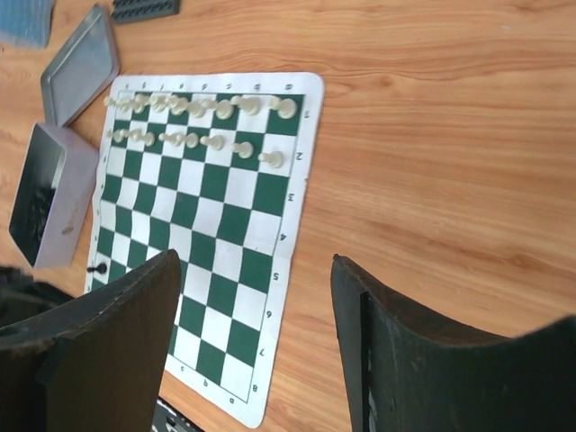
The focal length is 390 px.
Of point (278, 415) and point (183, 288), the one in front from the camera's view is point (278, 415).
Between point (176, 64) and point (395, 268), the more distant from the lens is point (176, 64).
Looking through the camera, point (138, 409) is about 101 millimetres away.
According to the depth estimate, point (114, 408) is 86 millimetres from the camera.
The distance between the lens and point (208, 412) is 403 millimetres.
